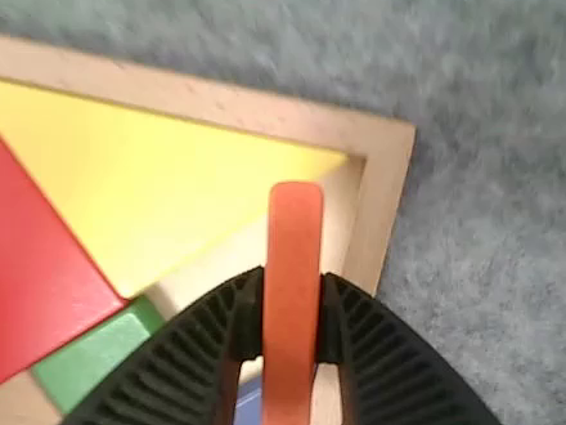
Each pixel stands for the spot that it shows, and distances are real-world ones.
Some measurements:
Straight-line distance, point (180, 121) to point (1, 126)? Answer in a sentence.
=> Taking depth into account, point (180, 121) and point (1, 126) are 1.8 inches apart.
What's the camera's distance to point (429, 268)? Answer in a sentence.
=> The distance between the lens and point (429, 268) is 6.3 inches.
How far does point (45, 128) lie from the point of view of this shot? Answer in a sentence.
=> The camera sees point (45, 128) at a depth of 6.0 inches.
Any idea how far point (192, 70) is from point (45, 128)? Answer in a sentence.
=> Taking depth into account, point (192, 70) and point (45, 128) are 1.6 inches apart.
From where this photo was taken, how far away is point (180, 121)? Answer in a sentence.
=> Measured from the camera, point (180, 121) is 5.8 inches away.
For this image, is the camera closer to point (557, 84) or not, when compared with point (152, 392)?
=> No
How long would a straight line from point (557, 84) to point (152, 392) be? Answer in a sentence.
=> From point (557, 84) to point (152, 392) it is 4.6 inches.
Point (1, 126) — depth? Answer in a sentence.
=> From the lens, point (1, 126) is about 6.0 inches away.
